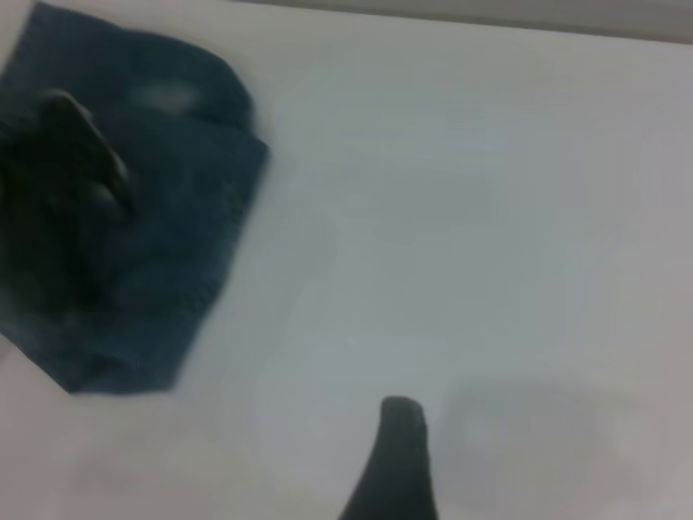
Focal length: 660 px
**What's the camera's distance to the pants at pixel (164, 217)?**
53.5 cm

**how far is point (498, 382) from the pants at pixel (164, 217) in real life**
29.9 cm

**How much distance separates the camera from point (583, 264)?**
54.0 cm

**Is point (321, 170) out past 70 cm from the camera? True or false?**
false

